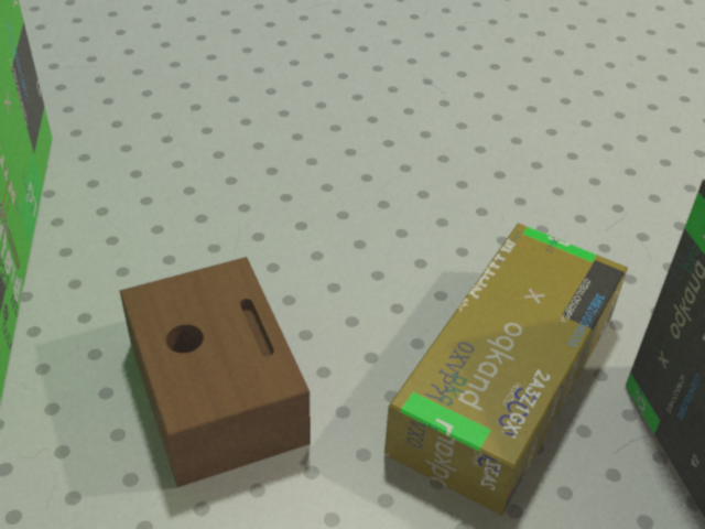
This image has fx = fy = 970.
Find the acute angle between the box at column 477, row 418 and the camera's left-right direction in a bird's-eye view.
59 deg
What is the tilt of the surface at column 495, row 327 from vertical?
90 deg
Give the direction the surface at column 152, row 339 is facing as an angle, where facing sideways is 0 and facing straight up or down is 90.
90 deg
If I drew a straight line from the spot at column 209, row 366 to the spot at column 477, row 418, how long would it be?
9.0 cm
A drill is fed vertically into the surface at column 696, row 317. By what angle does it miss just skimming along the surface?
0 deg
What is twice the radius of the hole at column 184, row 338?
1.3 cm
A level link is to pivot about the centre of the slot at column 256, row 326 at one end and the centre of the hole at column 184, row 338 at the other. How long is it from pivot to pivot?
2.5 cm
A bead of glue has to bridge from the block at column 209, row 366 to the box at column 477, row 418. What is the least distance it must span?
2.6 cm
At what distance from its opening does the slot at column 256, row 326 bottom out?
0.5 cm
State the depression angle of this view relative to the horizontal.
46 deg
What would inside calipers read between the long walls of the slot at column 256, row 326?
0.5 cm
